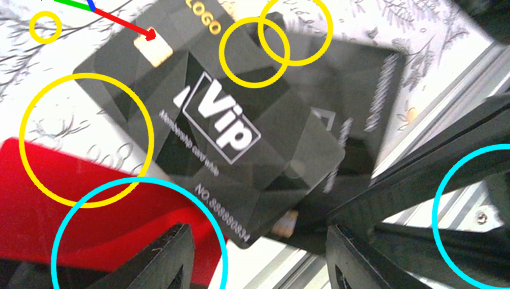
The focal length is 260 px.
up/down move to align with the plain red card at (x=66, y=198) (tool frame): 0.018m up
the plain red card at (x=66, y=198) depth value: 0.087m
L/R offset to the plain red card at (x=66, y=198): 0.066m to the left
